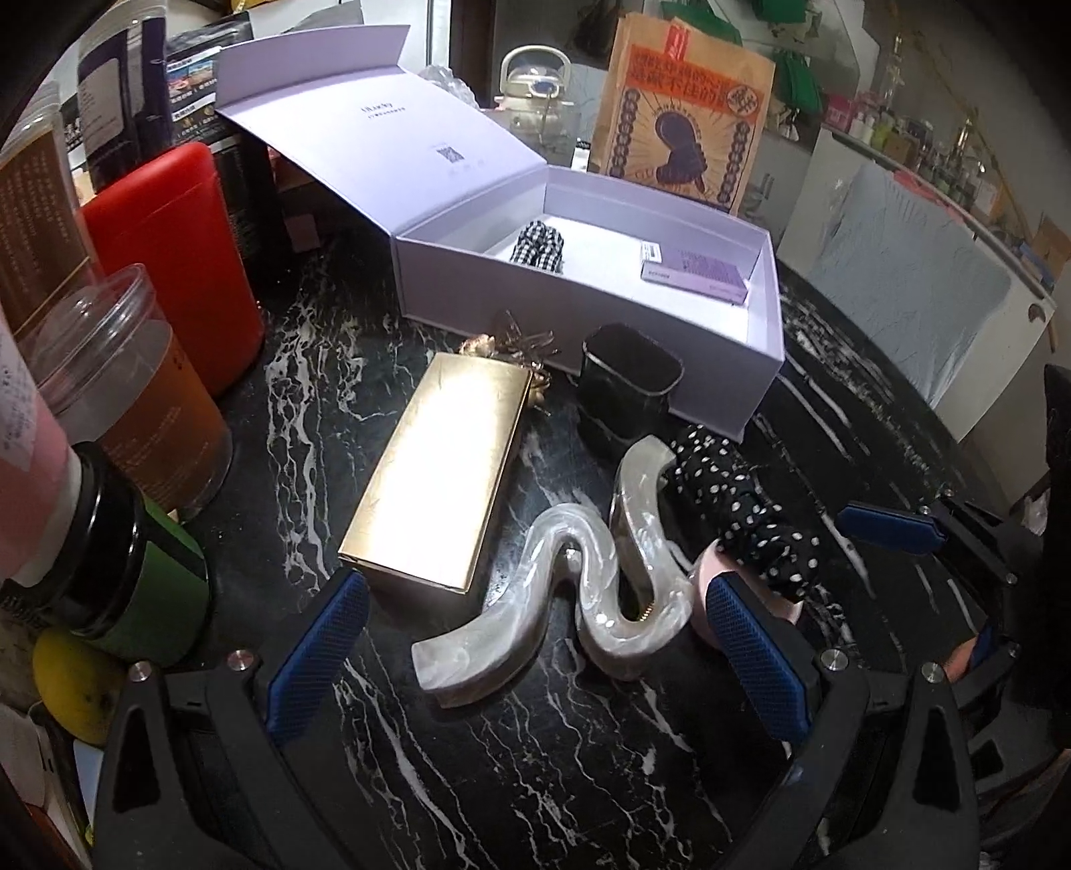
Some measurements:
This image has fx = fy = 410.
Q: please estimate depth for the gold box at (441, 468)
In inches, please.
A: 5.5in
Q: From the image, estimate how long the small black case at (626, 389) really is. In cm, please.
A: 6.1cm
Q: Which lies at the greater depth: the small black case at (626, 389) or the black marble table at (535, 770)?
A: The small black case
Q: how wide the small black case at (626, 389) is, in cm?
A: 4.2cm
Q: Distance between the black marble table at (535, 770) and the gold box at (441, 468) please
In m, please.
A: 0.114m
